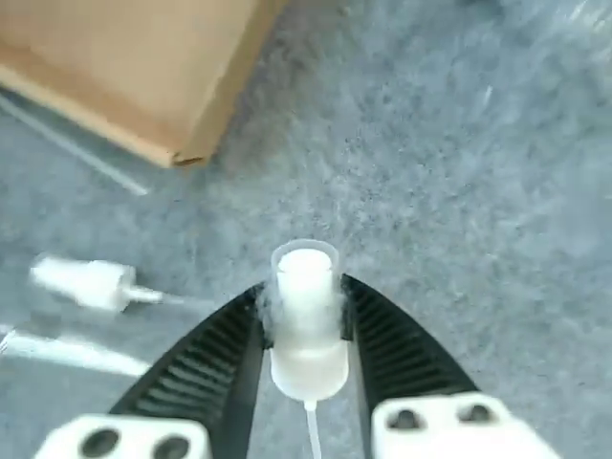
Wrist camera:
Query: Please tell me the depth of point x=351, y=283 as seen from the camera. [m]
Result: 0.127 m.
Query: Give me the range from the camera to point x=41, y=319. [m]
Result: 0.225 m.
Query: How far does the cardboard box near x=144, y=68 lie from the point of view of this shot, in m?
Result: 0.183 m.
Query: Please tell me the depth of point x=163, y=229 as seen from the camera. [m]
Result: 0.205 m.
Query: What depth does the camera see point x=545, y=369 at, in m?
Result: 0.203 m.
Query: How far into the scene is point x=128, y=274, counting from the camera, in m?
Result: 0.204 m.
